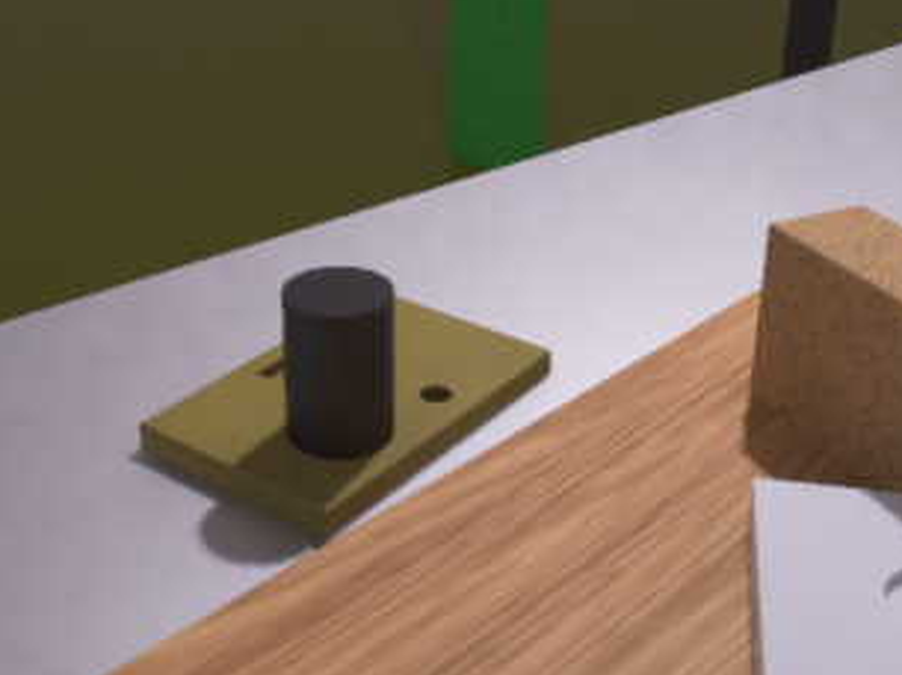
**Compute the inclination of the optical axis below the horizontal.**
28 degrees.

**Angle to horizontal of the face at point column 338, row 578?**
0 degrees.

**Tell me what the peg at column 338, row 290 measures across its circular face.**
4 cm.

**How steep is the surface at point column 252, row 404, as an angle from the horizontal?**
0 degrees.

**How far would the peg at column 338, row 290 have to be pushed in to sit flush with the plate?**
6 cm.

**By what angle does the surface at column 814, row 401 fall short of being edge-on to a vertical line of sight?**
0 degrees.

